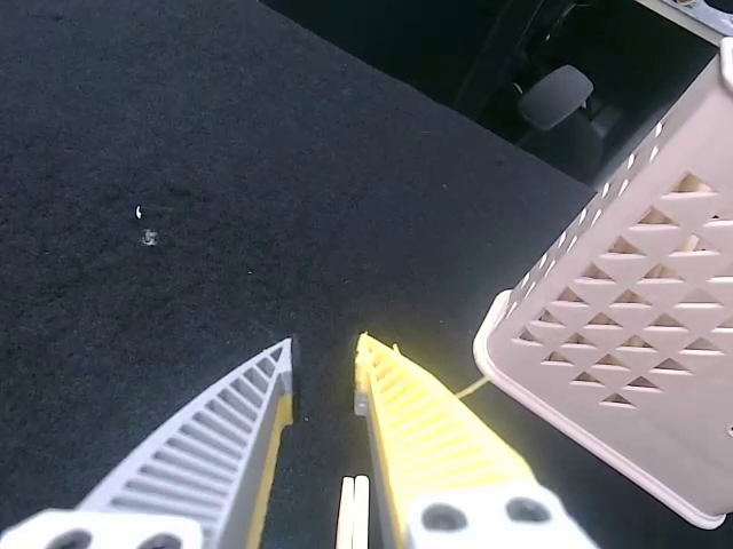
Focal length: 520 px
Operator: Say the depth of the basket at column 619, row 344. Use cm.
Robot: 21.5 centimetres
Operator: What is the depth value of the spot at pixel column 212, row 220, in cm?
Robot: 26.5 centimetres
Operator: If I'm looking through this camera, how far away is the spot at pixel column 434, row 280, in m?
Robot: 0.292 metres
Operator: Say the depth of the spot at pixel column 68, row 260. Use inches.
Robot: 8.8 inches
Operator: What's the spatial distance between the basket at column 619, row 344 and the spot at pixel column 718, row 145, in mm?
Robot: 87 millimetres
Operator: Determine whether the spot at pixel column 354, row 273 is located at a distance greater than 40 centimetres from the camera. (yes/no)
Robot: no
